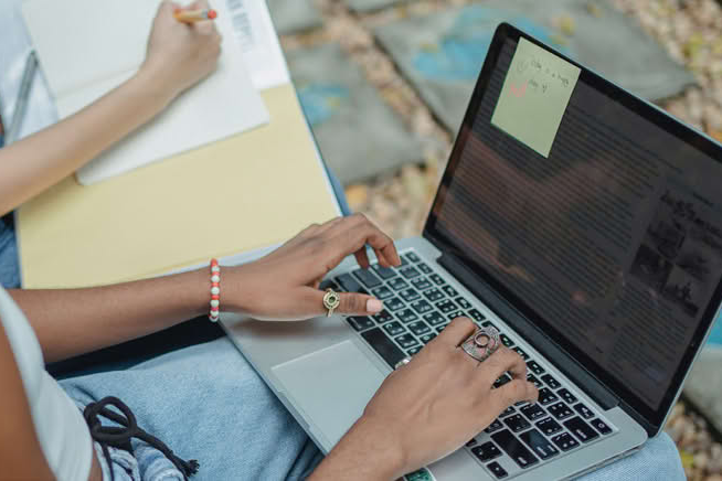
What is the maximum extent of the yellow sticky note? 2.8 inches
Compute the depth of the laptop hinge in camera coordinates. 35.0 inches
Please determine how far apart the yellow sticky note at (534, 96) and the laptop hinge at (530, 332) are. 7.1 inches
